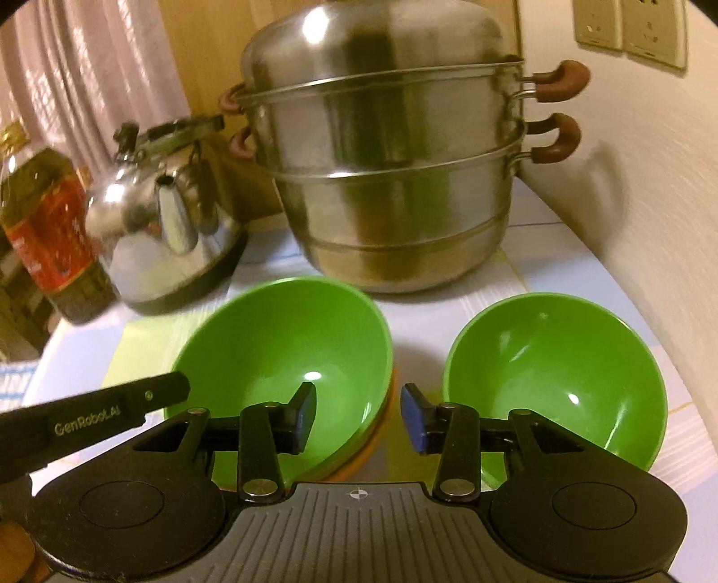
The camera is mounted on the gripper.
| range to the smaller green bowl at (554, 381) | 0.219 m |
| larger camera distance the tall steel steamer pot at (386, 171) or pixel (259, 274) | pixel (259, 274) |
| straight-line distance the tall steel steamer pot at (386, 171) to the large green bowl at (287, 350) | 0.155 m |
